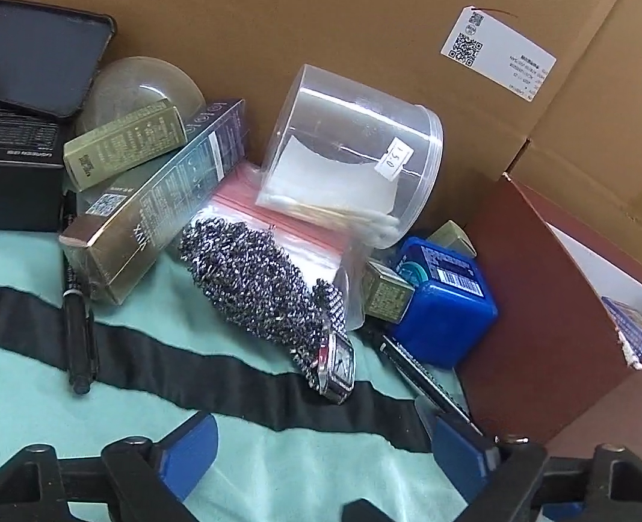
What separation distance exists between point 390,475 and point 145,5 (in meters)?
0.29

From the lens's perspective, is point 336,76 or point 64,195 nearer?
point 64,195

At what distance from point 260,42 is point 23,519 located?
26.3 centimetres

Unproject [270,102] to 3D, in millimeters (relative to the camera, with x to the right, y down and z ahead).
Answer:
(-32, -101, 273)

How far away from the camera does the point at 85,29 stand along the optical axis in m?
0.21

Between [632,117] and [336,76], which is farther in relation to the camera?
[632,117]

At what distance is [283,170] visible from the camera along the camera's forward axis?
22.4 cm

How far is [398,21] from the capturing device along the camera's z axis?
0.806 ft

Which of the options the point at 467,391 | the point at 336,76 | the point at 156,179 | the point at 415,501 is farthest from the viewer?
the point at 467,391

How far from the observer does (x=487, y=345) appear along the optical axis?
252 mm

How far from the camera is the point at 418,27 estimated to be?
24.8cm

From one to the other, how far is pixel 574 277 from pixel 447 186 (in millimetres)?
140

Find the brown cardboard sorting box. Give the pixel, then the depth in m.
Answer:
(560, 324), 0.203 m

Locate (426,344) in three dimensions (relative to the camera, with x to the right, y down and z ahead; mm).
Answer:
(62, 48, 254)

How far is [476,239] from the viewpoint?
0.30 m

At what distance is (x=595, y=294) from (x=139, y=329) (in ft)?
0.71

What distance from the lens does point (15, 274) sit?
0.18 metres

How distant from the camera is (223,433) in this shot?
0.17 meters

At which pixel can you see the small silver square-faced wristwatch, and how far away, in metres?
[339,363], 0.205 metres
